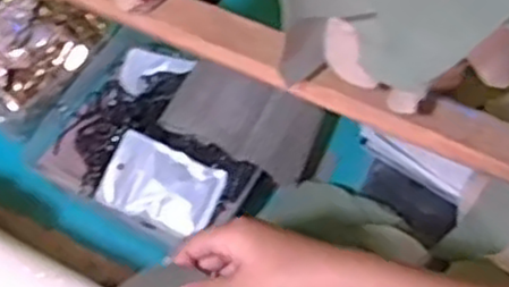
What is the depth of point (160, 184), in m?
0.69
